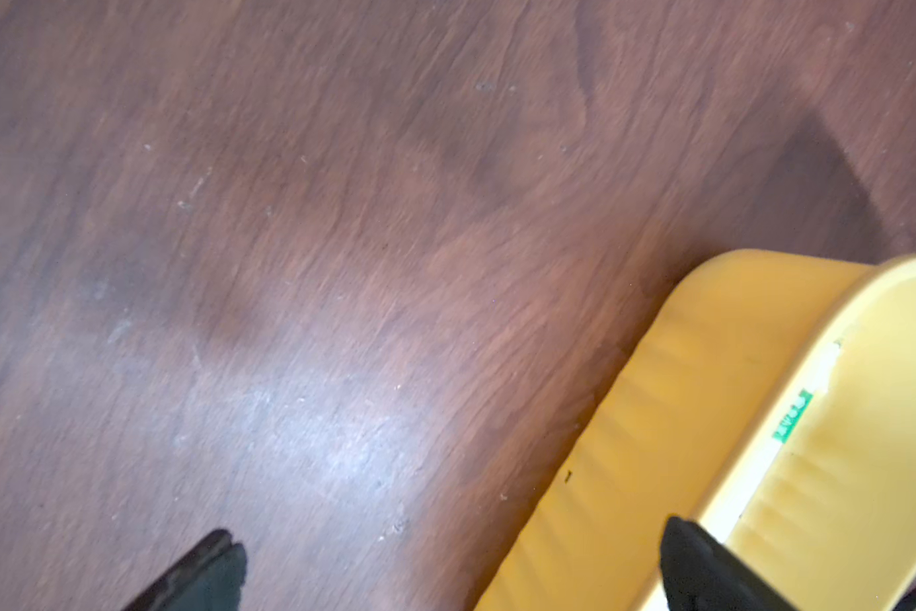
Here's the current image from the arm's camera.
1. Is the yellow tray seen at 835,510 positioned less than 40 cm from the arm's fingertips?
Yes.
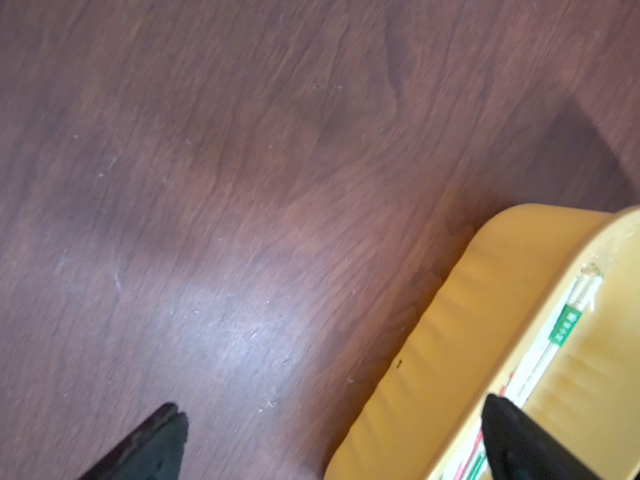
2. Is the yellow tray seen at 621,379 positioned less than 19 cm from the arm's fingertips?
No.
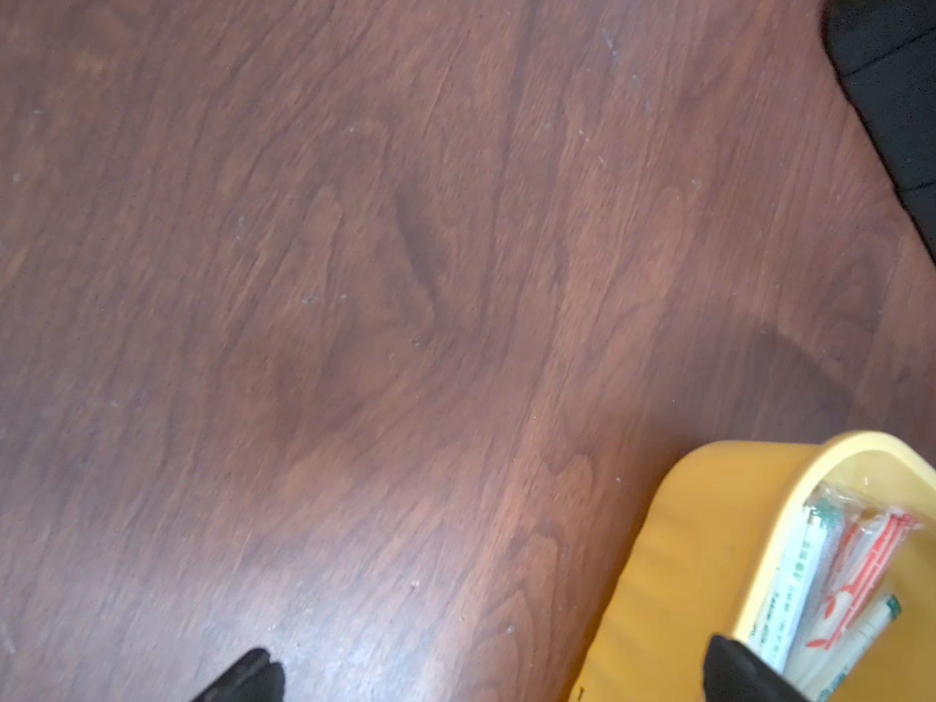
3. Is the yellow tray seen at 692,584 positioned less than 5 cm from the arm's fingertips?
No.
